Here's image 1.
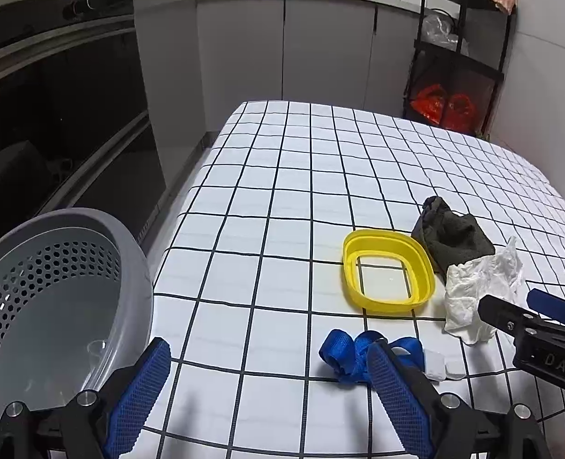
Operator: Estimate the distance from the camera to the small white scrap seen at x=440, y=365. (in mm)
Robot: 146
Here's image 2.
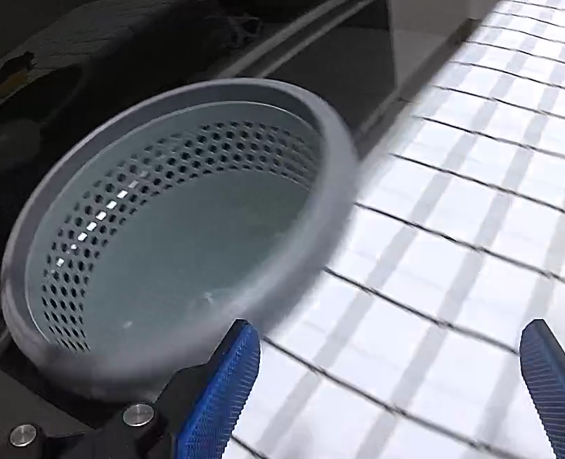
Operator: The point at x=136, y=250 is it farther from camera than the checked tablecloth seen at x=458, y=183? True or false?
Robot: True.
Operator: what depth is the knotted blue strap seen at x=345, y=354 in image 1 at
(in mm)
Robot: 131
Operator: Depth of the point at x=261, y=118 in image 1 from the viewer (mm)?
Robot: 455
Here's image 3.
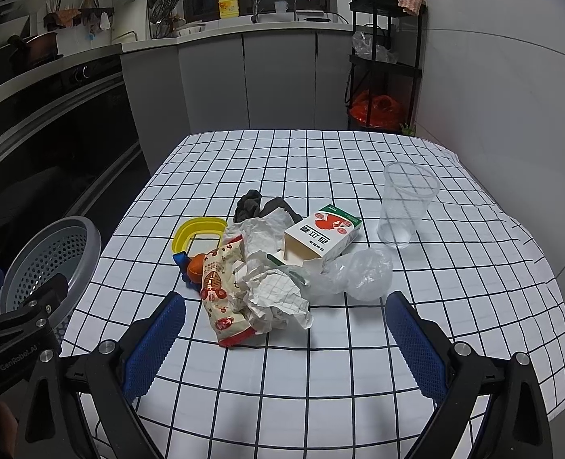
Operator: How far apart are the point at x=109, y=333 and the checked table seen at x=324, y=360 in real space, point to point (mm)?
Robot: 239
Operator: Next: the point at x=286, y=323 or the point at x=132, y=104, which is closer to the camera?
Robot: point at x=286, y=323
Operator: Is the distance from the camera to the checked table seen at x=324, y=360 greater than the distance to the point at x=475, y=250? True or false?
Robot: False.
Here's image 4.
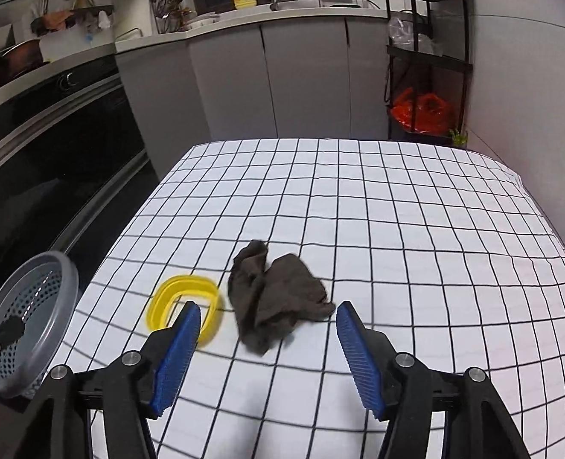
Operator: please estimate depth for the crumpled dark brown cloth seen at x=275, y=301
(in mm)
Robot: 203
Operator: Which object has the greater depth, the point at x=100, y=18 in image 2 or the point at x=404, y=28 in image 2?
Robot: point at x=404, y=28 in image 2
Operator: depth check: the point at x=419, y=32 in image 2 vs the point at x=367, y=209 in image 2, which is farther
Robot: point at x=419, y=32 in image 2
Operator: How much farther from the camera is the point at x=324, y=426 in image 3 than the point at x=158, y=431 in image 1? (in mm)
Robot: 37
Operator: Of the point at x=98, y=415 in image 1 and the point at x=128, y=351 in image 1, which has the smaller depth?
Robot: point at x=98, y=415 in image 1
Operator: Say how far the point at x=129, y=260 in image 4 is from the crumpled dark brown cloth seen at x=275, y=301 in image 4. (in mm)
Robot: 229
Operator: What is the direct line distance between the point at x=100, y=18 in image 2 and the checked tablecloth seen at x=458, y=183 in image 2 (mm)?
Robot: 387
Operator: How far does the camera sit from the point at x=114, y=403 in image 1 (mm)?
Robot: 61
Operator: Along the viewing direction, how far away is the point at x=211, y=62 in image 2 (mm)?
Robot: 523
